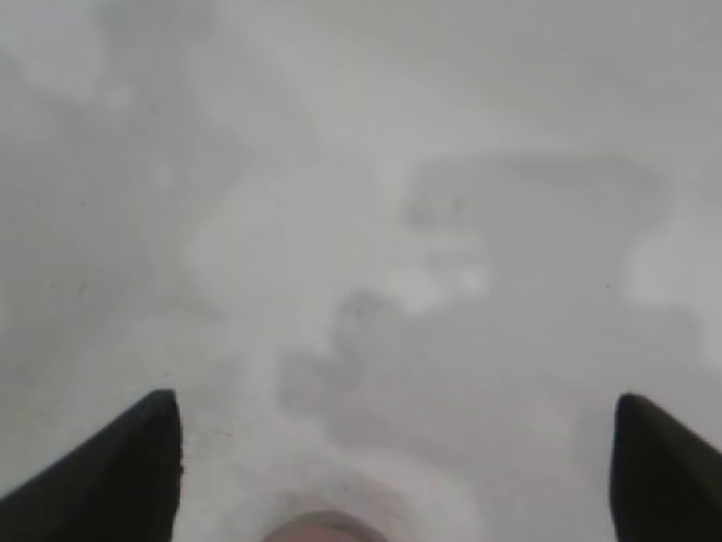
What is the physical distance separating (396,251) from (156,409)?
0.151 m

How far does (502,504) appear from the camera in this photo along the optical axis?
0.247 metres

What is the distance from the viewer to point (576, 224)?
0.798 ft

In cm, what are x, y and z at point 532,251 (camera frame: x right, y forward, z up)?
(5.9, 24.6, 0.7)

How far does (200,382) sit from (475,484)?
0.104 metres

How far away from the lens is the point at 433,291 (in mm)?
253

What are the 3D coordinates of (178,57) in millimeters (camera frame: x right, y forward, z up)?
(-67, 273, 79)

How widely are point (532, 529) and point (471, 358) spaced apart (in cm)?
6.0

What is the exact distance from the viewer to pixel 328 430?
0.851ft

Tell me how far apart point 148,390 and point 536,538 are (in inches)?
5.78

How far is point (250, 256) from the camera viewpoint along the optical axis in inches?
10.47

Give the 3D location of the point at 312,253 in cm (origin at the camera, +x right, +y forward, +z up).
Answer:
(-1.7, 26.1, 0.6)

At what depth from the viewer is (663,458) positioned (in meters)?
0.099

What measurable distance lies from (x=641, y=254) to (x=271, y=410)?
0.139m

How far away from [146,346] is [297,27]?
129mm

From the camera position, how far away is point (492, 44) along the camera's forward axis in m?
0.250

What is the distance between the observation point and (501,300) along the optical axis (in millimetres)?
248

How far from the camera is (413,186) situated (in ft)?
0.836
